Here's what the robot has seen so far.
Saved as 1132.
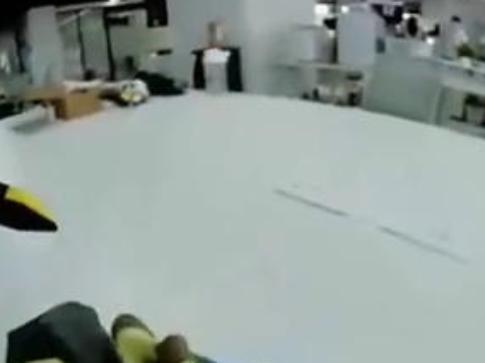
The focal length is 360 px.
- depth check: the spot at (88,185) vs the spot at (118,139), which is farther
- the spot at (118,139)
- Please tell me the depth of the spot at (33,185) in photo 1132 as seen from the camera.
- 24.3 in
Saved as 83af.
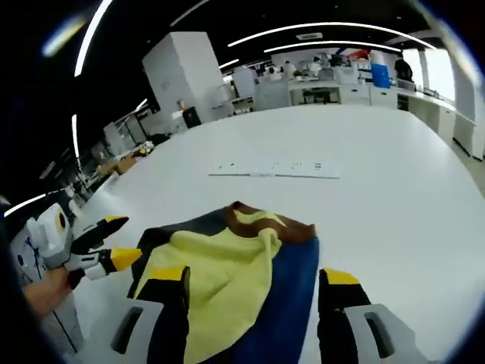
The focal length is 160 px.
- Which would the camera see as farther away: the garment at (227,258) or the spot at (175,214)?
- the spot at (175,214)
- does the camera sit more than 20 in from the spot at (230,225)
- nope
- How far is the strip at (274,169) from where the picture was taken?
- 12.9 in
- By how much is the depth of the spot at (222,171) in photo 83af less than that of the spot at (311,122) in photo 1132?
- 21.0 in
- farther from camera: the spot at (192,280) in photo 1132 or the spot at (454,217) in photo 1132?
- the spot at (454,217) in photo 1132
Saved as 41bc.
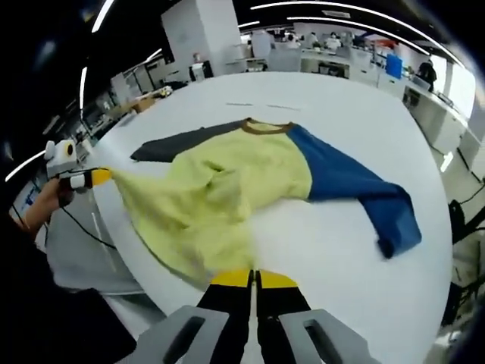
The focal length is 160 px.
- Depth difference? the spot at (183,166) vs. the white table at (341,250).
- 5.9 in
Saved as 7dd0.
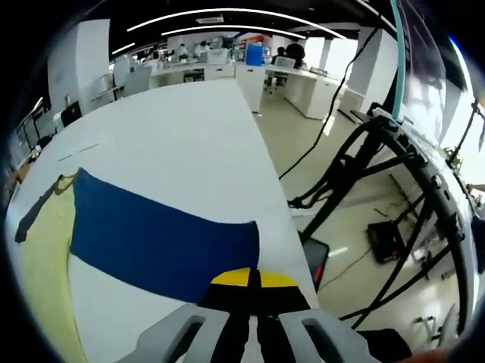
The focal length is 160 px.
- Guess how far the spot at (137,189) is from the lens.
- 8.4 in
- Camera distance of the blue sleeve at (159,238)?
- 6.5 in
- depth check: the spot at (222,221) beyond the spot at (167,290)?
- yep
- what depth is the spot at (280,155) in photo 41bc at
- 11.6 in
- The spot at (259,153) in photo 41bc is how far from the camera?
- 12.2 in
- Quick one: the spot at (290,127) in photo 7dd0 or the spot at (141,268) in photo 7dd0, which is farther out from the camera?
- the spot at (290,127) in photo 7dd0
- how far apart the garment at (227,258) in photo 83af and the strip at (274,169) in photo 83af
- 8.1 in
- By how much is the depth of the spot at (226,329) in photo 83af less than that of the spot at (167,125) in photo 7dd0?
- 9.2 in
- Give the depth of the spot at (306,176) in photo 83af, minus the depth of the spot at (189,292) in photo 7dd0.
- 5.8 in
